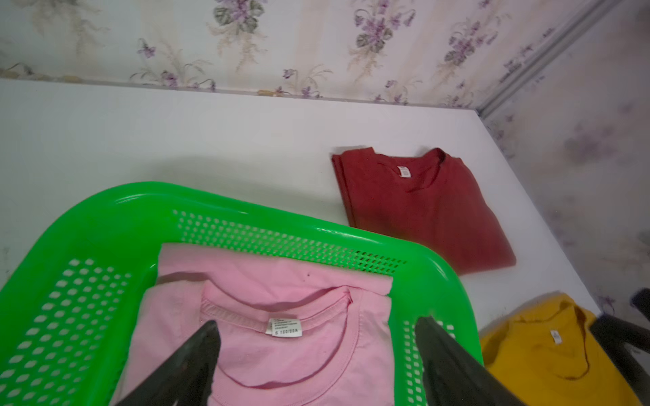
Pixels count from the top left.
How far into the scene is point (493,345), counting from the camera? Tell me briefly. Point (493,345) appears at a camera distance of 32.5 centimetres.
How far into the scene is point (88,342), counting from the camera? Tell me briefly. Point (88,342) appears at a camera distance of 19.3 centimetres.
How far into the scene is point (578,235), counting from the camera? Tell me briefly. Point (578,235) appears at a camera distance of 51.7 centimetres.
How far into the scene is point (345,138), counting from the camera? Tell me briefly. Point (345,138) appears at a camera distance of 42.7 centimetres.
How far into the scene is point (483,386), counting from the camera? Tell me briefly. Point (483,386) appears at a camera distance of 6.1 centimetres.
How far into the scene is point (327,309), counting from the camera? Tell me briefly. Point (327,309) appears at a camera distance of 26.5 centimetres.
